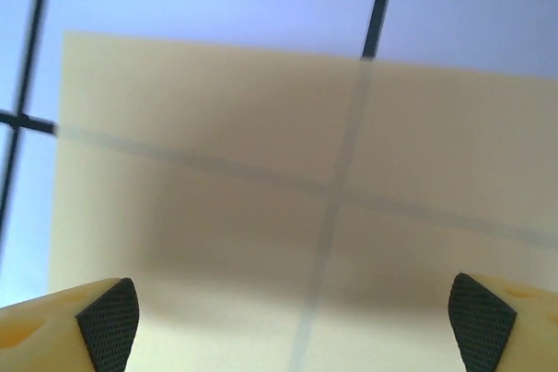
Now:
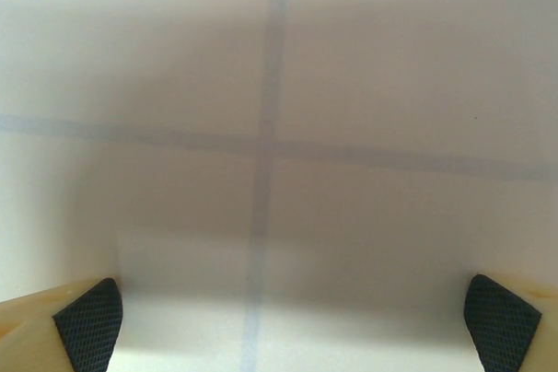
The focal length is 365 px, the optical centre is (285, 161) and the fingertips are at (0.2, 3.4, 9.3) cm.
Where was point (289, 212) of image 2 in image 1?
[348, 241]
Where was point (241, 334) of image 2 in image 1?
[297, 321]
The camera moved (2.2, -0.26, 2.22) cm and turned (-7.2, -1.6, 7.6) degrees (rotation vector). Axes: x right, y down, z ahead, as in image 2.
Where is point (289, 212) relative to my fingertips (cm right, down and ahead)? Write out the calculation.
Match in image 1: (348, 241)
Lens distortion: small
Corrected for the turn = (348, 241) rotated by (7.2, 1.6, -7.6) degrees = (364, 185)
Shift in x = 364 − 289 = 75 px
Pixels from centre = 364 − 285 = 79 px
Depth = (focal length × move right − pixels from centre × move ahead) / shift = (365 × 2.2 − 79 × 2.22) / 75 = (803 − 175.38) / 75 = 627.62 / 75 = 8.4 cm
Right of the camera = (x − centre x) × depth / focal length = (289 − 285) × 8.4 / 365 = 0.1 cm
Down from the camera = (y − centre y) × depth / focal length = (212 − 161) × 8.4 / 365 = 1.2 cm
From the fingertips = (right, down, depth) − fingertips = (0.1, 1.2, 8.4) − (0.2, 3.4, 9.3) = (-0.1, -2.2, -0.9) cm
Is that point where the fingertips would close? no
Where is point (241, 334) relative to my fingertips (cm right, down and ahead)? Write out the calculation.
Match in image 1: (297, 321)
Lens distortion: small
Corrected for the turn = (297, 321) rotated by (7.2, 1.6, -7.6) degrees = (324, 266)
Shift in x = 324 − 241 = 83 px
Pixels from centre = 324 − 285 = 39 px
Depth = (focal length × move right − pixels from centre × move ahead) / shift = (365 × 2.2 − 39 × 2.22) / 83 = (803 − 86.58) / 83 = 716.42 / 83 = 8.6 cm
Right of the camera = (x − centre x) × depth / focal length = (241 − 285) × 8.6 / 365 = -1.0 cm
Down from the camera = (y − centre y) × depth / focal length = (334 − 161) × 8.6 / 365 = 4.1 cm
From the fingertips = (right, down, depth) − fingertips = (-1.0, 4.1, 8.6) − (0.2, 3.4, 9.3) = (-1.2, 0.7, -0.7) cm
Is that point where the fingertips would close? yes
